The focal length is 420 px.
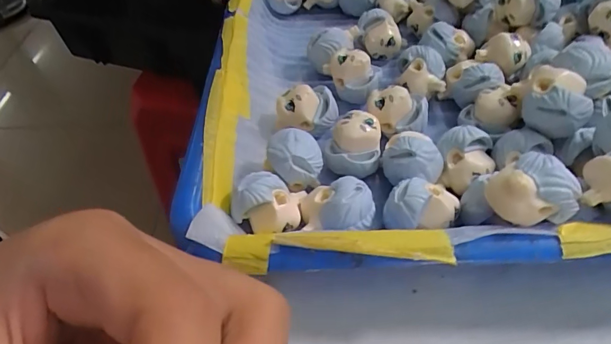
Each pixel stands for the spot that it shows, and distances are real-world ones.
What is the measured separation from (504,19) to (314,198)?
0.142 m

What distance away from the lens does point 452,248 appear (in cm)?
13.1

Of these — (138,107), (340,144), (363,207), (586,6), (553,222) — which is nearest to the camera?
(553,222)

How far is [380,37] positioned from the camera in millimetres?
222

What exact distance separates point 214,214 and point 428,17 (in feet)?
0.526

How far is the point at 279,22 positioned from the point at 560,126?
7.05 inches

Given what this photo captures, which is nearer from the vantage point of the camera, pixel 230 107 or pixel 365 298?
pixel 365 298

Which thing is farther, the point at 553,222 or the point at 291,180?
the point at 291,180

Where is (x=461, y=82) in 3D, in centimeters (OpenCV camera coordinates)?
(7.3, -4.2, 19.6)

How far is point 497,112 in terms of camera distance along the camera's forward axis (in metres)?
0.177

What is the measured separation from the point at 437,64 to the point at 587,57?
0.201ft

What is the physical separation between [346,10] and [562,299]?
0.197 metres

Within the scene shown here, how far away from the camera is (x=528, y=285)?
147mm

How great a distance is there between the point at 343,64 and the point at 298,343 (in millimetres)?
126

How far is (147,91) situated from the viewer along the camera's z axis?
68.4 cm

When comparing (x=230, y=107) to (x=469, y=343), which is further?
(x=230, y=107)

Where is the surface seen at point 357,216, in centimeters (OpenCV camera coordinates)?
(1.9, 1.6, 15.3)

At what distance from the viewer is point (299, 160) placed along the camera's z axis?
0.526 feet

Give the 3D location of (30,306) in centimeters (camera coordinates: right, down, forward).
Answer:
(-6.4, 3.1, 9.7)

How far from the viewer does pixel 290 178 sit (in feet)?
0.535

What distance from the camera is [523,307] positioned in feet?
0.477

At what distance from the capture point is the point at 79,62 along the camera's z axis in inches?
82.30

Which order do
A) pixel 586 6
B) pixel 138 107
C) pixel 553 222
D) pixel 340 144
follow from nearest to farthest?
pixel 553 222, pixel 340 144, pixel 586 6, pixel 138 107
